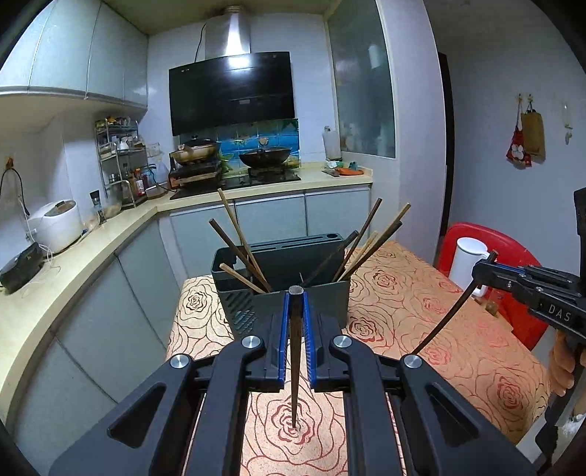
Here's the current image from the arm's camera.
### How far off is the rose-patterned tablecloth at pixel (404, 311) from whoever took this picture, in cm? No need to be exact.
41 cm.

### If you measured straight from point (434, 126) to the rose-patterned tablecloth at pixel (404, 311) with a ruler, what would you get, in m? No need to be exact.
0.93 m.

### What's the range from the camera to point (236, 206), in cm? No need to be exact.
113 cm.

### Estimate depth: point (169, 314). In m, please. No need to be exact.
1.03 m.

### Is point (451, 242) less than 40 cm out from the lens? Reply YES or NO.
NO.

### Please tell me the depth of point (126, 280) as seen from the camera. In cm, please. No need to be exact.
70 cm.

